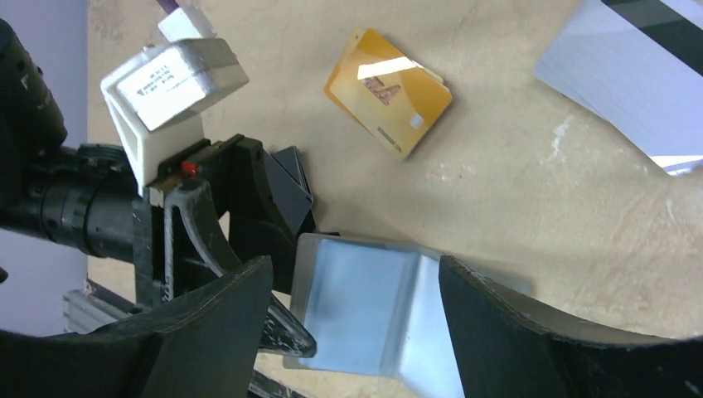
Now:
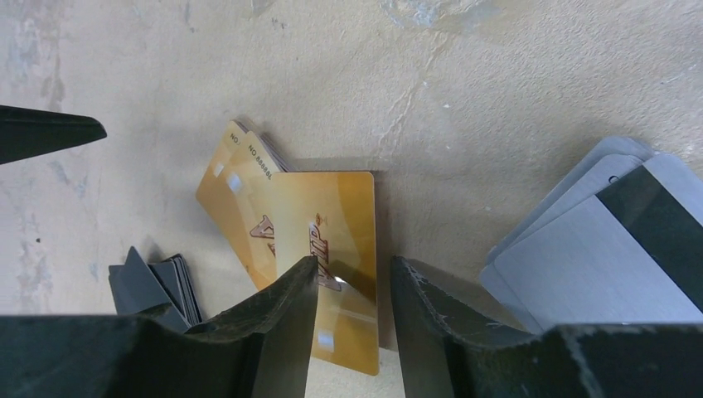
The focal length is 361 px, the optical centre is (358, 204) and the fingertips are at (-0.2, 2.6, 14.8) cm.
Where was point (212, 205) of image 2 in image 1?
[336, 88]
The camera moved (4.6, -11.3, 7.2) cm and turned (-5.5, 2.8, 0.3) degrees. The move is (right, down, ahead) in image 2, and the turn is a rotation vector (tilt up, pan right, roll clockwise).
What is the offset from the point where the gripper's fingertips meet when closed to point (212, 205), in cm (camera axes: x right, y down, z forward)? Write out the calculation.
Match in image 1: (336, 88)
Lens distortion: small
Without the rotation = (336, 88) rotated by (5.5, -2.8, -0.3) degrees = (316, 48)
Shift in y = 48 - 205 = -157 px
Pixels from centre = 48 - 204 = -156 px
Depth = (focal length * move down - pixels from centre * move ahead) / shift = (361 * (-11.3) - (-156) * 7.2) / (-157) = (-4079.3 - (-1123.2)) / (-157) = -2956.1 / (-157) = 18.8 cm
Right of the camera = (x - centre x) * depth / focal length = (212 - 358) * 18.8 / 361 = -7.6 cm
Down from the camera = (y - centre y) * depth / focal length = (205 - 204) * 18.8 / 361 = 0.1 cm
From the fingertips = (right, down, depth) - fingertips = (-7.6, 0.1, 18.8) - (-0.2, 2.6, 14.8) = (-7.4, -2.5, 4.0) cm
Is that point where the fingertips would close? no
